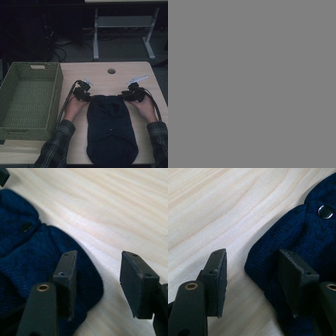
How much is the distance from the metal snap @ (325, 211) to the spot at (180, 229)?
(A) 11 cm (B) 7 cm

(A)

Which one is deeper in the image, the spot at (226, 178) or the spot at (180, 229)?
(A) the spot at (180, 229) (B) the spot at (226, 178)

(B)

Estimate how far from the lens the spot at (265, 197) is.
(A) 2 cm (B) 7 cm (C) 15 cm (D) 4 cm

(C)

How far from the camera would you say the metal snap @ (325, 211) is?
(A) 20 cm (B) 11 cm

(B)

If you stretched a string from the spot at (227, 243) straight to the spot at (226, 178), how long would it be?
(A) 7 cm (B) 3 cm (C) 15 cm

(A)

